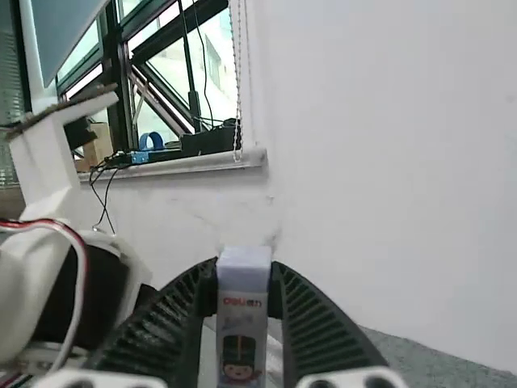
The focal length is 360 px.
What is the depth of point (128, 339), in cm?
8.6
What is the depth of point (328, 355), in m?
0.083
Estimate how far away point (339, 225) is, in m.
0.539
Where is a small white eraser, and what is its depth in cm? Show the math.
Pixel: (243, 324)
Endpoints: (216, 316), (267, 317)
Span in pixels = √((267 − 216)² + (317 − 316)²) = 51 px
Physical span ≈ 1.7 cm
Distance from the camera = focal length × physical span ÷ span in pixels = 360 × 1.7 ÷ 51 = 12.0 cm
